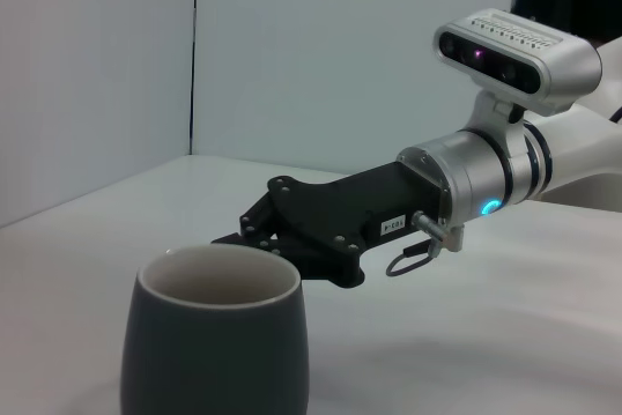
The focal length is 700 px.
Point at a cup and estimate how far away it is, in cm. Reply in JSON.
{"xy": [214, 334], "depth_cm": 28.8}
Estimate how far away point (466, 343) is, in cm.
47.3
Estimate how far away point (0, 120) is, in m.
0.63
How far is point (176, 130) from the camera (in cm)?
95.4
